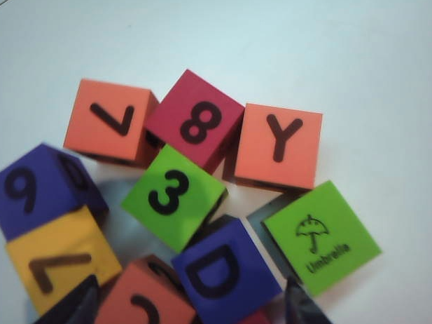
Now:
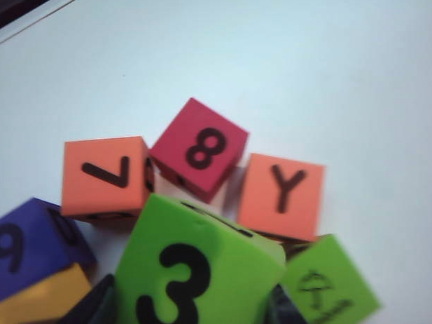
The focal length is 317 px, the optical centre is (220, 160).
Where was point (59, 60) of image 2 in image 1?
[67, 14]
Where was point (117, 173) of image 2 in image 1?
[120, 121]
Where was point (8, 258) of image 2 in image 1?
[23, 199]
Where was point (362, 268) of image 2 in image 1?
[364, 219]
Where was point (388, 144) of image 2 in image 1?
[400, 95]
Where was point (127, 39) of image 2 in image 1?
out of view
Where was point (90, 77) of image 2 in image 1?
[97, 30]
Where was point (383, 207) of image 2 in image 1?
[390, 160]
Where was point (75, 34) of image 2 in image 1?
out of view
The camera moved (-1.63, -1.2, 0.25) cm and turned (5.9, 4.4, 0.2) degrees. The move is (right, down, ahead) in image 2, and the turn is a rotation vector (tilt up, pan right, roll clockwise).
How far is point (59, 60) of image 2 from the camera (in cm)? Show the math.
Same point in image 1: (67, 14)
Lens distortion: small
With the camera's turn undone = (67, 14) rotated by (-5.9, -4.4, -0.2) degrees = (42, 48)
Shift in x = 42 - 59 = -17 px
Pixels from centre = 42 - 220 = -178 px
Depth = (focal length · move right - pixels from centre · move ahead) / shift = (317 · (-1.63) - (-178) · 0.25) / (-17) = (-516.71 - (-44.5)) / (-17) = -472.21 / (-17) = 27.8 cm
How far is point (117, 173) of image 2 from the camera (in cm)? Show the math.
Same point in image 1: (120, 121)
Lens distortion: small
With the camera's turn undone = (120, 121) rotated by (-5.9, -4.4, -0.2) degrees = (93, 154)
Shift in x = 93 - 117 = -24 px
Pixels from centre = 93 - 220 = -127 px
Depth = (focal length · move right - pixels from centre · move ahead) / shift = (317 · (-1.63) - (-127) · 0.25) / (-24) = (-516.71 - (-31.75)) / (-24) = -484.96 / (-24) = 20.2 cm
